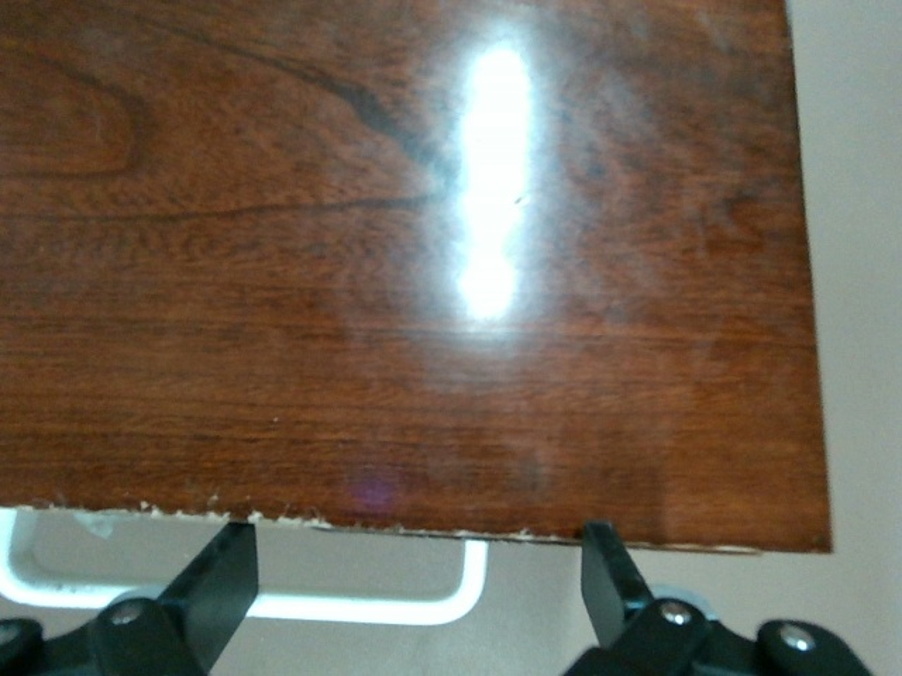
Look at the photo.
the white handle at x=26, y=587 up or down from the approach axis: down
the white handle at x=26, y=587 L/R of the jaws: left
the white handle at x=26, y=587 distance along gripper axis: 1.7 centimeters
